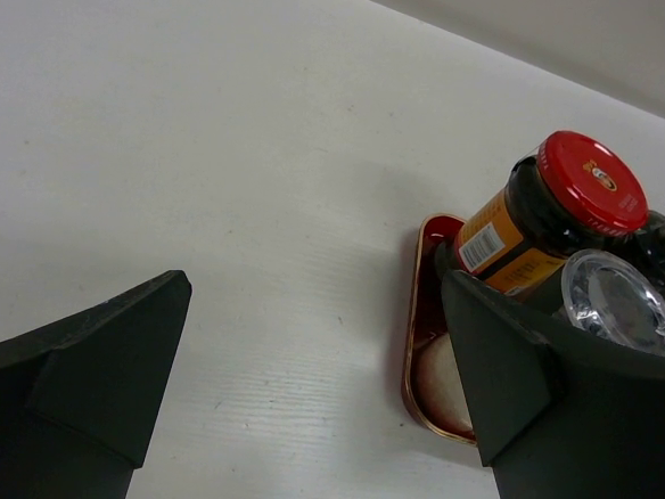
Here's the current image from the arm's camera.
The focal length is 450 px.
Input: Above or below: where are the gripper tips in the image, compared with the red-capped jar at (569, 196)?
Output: Below
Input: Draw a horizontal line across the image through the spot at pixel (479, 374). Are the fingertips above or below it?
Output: Above
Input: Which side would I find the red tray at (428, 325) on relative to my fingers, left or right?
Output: Right
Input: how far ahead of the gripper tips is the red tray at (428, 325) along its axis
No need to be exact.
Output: 61 mm
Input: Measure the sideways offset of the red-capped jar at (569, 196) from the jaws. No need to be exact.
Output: 124 mm right
